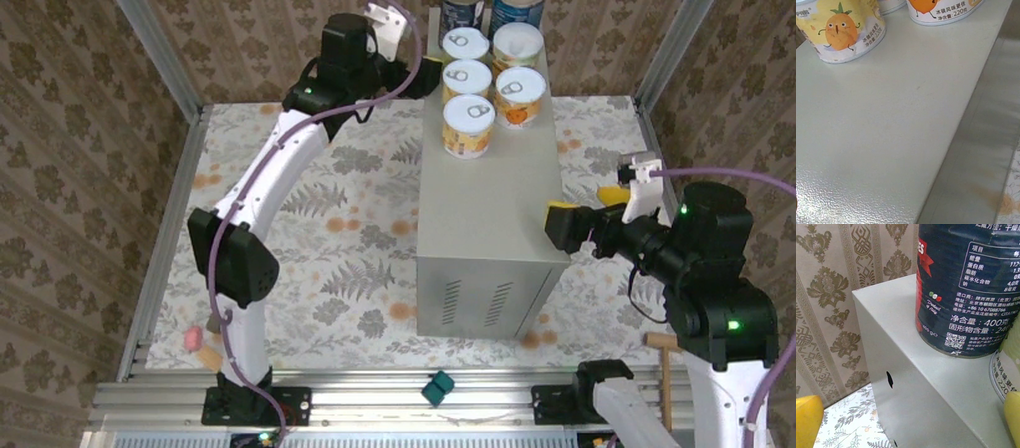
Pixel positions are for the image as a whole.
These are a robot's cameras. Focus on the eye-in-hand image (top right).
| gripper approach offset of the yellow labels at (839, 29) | 0.132 meters |
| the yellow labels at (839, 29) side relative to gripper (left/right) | left |
